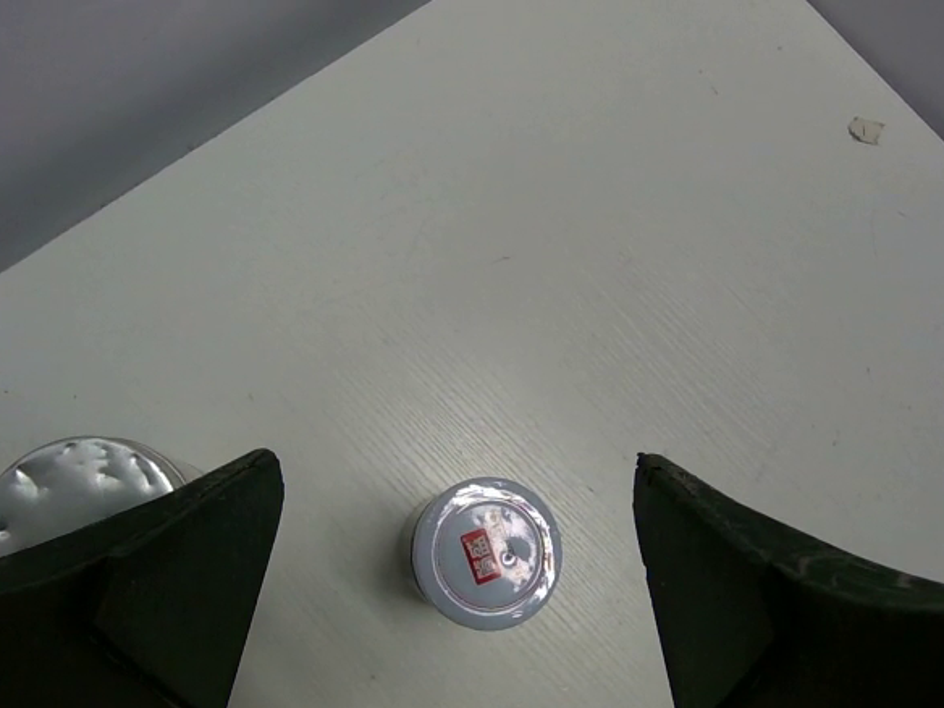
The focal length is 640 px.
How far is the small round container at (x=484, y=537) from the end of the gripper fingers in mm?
115 mm

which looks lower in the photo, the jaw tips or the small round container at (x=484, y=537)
the small round container at (x=484, y=537)

